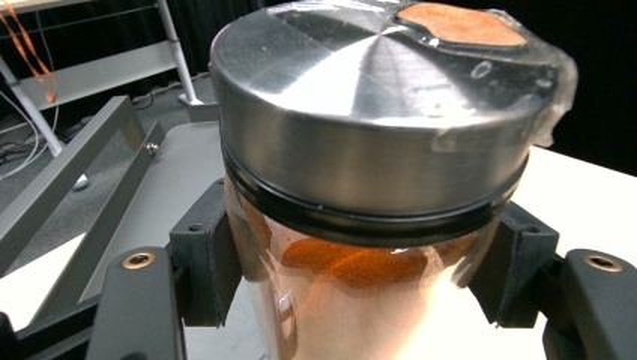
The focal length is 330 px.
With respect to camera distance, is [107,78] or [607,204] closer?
[607,204]

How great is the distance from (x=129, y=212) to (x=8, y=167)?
6.172 ft

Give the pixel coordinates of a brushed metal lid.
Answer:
(368, 113)

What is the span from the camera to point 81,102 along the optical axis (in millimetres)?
1732

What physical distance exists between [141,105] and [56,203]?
6.354ft

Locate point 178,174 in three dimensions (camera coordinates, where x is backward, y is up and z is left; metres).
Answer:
(-0.260, 0.005, 0.112)

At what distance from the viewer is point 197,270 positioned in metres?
0.071

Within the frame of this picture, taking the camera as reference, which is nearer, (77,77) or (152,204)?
(152,204)

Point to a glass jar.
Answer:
(353, 224)

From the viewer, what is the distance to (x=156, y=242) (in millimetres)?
207

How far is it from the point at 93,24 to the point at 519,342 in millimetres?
1904

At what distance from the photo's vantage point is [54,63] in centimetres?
146.5

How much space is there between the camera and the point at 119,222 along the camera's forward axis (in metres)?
0.220

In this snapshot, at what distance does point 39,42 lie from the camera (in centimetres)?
139.7

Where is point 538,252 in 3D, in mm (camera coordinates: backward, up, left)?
(-70, -16, -47)

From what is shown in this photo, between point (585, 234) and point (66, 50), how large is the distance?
192.5 centimetres

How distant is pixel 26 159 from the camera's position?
5.194ft

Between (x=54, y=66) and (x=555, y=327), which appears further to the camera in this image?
(x=54, y=66)

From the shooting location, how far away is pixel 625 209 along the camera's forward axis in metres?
0.359
